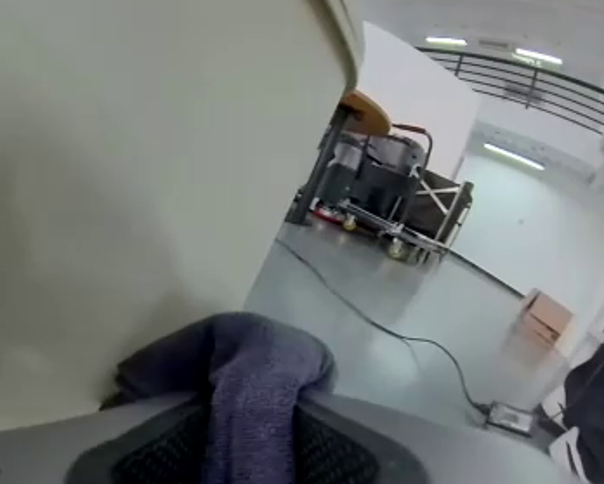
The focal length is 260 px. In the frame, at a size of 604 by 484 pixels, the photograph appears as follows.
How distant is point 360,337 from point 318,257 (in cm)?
50.5

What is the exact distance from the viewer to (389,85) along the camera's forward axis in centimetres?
341.8

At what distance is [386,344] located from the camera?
2.054 feet

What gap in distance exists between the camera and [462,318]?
1178 mm

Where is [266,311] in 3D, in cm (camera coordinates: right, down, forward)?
(-7.2, 14.6, 53.5)

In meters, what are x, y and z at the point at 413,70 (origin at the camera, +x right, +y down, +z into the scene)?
(1.595, -2.315, 3.227)

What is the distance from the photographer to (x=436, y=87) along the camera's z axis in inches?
120.46

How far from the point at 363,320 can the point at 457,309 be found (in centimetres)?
87.6

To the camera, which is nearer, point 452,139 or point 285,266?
point 285,266

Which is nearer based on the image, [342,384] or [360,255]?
[342,384]

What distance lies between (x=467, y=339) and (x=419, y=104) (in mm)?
3216

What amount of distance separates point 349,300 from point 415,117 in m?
3.285

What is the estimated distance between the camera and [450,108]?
9.736 feet

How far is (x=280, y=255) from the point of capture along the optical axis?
2.975 ft

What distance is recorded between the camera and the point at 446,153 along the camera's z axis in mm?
3002

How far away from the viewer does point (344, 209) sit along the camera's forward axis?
1.990m

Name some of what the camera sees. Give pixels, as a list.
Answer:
- dark purple cloth (247, 422)
